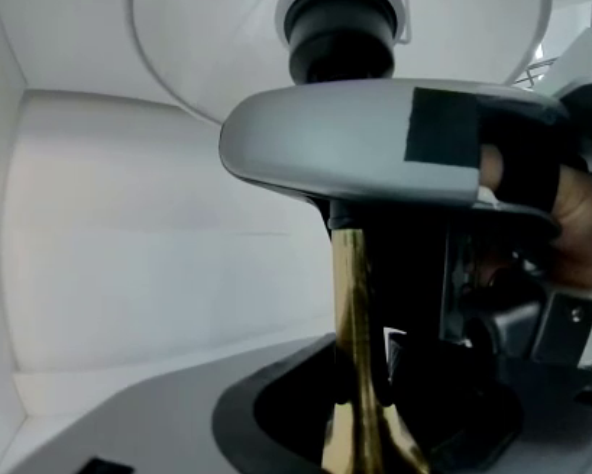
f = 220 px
<question>Camera-to-thin brass stem at 356,331 range? Reply in plain English.</question>
<answer>The range from the camera to the thin brass stem at 356,331 is 86 millimeters.</answer>
<question>Ranking the point at 288,161 and the point at 320,302 by distance from the camera, which comes out farther? Reply in plain English.</question>
<answer>Between the point at 288,161 and the point at 320,302, the object deeper in the scene is the point at 320,302.</answer>
<question>For my depth test, please say which of the point at 390,165 and the point at 314,286 is the farther object. Reply in plain English.</question>
<answer>Checking the point at 390,165 against the point at 314,286, the farther from the camera turns out to be the point at 314,286.</answer>
<question>Answer this for the image: the point at 319,232 closer to the camera than the point at 407,167?</question>
<answer>no</answer>
<question>In this picture, how far from the camera is the point at 187,355? Reply in plain English.</question>
<answer>Relative to the camera, the point at 187,355 sits at a depth of 354 millimeters.</answer>
<question>What is the true 3D distance from the thin brass stem at 356,331 to the point at 288,161? Reply in plain English.</question>
<answer>The thin brass stem at 356,331 and the point at 288,161 are 72 millimeters apart.</answer>
<question>Next, the distance between the point at 320,302 and the point at 390,165. Reply in plain English.</question>
<answer>The point at 390,165 lies at a distance from the point at 320,302 of about 480 millimeters.</answer>
